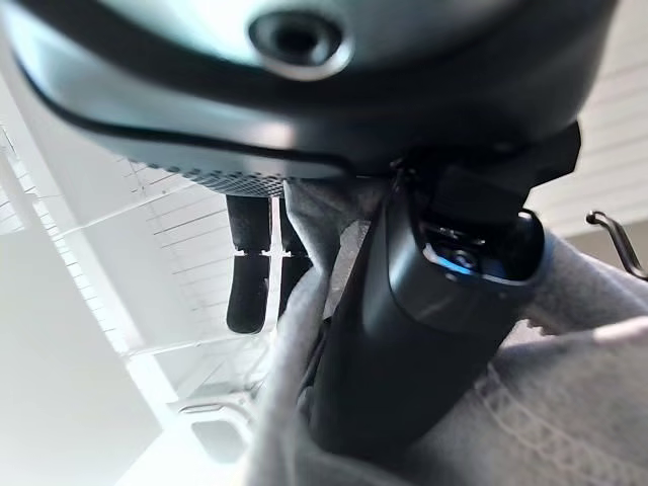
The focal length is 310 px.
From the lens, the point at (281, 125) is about 5.8 cm away.
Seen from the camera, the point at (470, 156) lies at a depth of 6.1 cm.
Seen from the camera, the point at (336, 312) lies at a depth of 7.9 cm.
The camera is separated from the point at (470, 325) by 6.2 cm.
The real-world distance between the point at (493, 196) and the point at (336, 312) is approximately 4.5 cm.
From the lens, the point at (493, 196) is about 6.1 cm away.
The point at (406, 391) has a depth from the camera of 7.2 cm.
